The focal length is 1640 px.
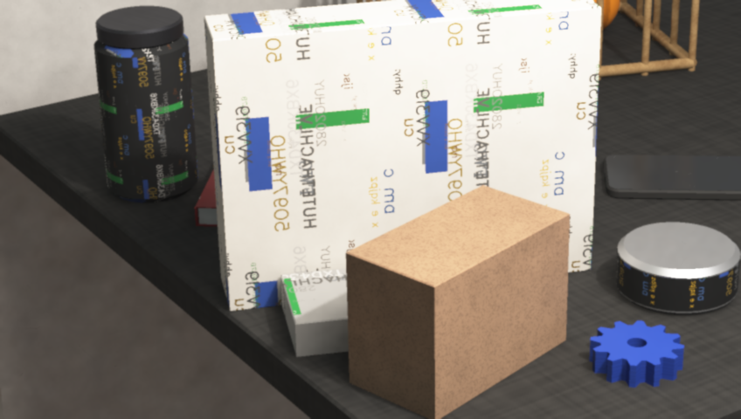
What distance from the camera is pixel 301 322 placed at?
42.35 inches

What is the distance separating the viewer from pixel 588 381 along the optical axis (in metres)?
1.049

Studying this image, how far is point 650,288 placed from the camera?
112.3 centimetres

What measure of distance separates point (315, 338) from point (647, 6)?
609 mm

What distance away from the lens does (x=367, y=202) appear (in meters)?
1.133

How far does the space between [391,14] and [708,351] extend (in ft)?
1.012

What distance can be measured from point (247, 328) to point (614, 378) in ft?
0.832

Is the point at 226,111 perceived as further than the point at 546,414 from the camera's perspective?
Yes

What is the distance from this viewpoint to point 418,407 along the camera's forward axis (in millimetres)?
1015

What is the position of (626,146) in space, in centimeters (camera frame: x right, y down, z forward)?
(22.0, -5.4, 140.6)

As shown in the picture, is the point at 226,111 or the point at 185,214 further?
the point at 185,214

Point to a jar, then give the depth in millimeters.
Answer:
(146, 103), 1278 millimeters

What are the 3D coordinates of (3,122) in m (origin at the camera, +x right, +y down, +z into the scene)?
(-0.334, -0.079, 1.488)

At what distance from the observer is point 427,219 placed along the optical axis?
105.5cm

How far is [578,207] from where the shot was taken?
3.835ft

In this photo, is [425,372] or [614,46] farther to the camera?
[614,46]

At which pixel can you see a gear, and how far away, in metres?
[636, 353], 1.048 metres

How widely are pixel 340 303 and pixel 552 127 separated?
194 millimetres

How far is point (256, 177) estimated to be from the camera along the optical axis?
3.638 feet
